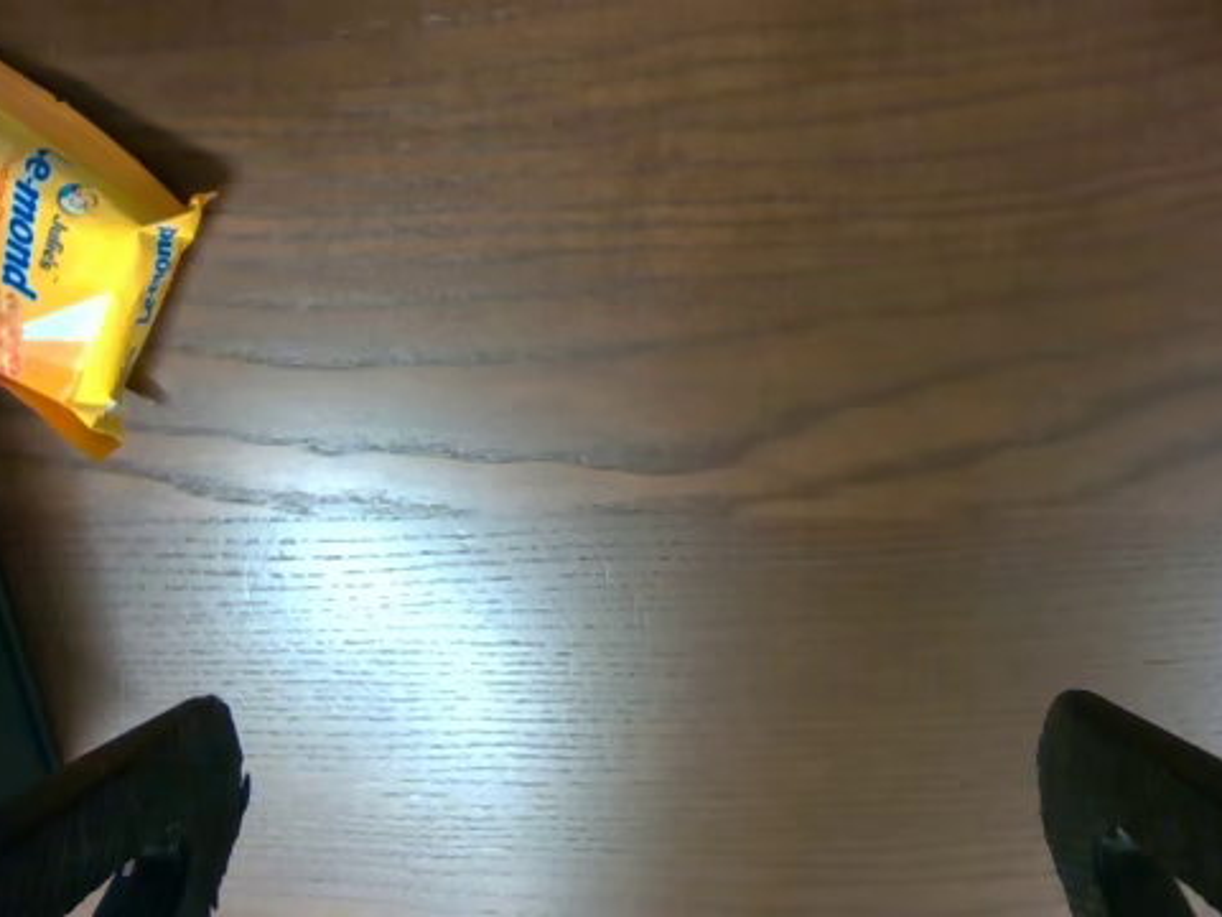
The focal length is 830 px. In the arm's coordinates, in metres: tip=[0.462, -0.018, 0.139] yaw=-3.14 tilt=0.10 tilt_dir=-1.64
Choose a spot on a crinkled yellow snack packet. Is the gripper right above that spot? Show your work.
Crinkled yellow snack packet: at (59, 230)
Going straight down, the gripper lands at: (626, 407)
Error right in the picture ≈ -0.136 m
Error up in the picture ≈ 0.050 m
Picture right, in the arm's axes = (cos(yaw), sin(yaw)) = (cos(-3.14), sin(-3.14)) = (-1.000, -0.002)
Picture up, in the arm's axes = (-sin(yaw), cos(yaw)) = (0.002, -1.000)
Move = error right × picture right + error up × picture up = -0.136 × (-1.000, -0.002) + 0.050 × (0.002, -1.000) = (0.136, -0.050) m
Target = tip + move = (0.462, -0.018) + (0.136, -0.050) = (0.598, -0.068) m
Length of the move = √(0.136² + (-0.050)²) = 0.145 m
Lined up (within 0.02 m)? 0.145 ≥ 0.02, so no
